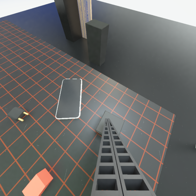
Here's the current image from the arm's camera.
camera-to-block seen at (38,183) distance ... 13.9 cm
the cube seen at (114,120) depth ... 17.1 cm
depth of the phone seen at (69,99) ... 23.9 cm
depth to the plug seen at (17,113) ... 20.8 cm
the spot at pixel (56,76) distance to camera ... 29.2 cm
viewer distance to the spot at pixel (109,54) ... 169.9 cm
Euclidean distance the cube seen at (114,120) to the block seen at (38,183) ... 19.1 cm
the spot at pixel (60,75) range from camera ... 29.3 cm
